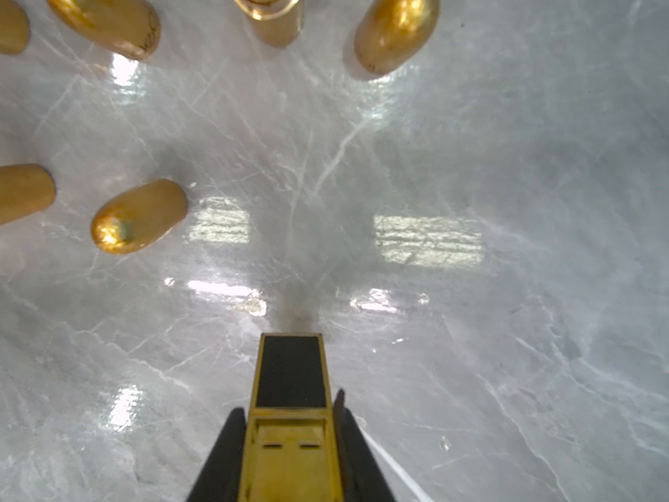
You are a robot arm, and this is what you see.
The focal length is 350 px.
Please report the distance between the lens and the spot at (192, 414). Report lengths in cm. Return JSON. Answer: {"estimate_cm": 15.7}
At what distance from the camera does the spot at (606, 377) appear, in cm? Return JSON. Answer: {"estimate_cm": 16.3}
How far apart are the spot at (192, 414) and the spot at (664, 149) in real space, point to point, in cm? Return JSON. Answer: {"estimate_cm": 21.0}
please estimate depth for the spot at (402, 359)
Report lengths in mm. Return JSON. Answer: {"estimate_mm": 155}
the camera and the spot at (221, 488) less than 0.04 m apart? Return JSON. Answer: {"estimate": false}
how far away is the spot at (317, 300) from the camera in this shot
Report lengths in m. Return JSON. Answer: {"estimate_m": 0.145}
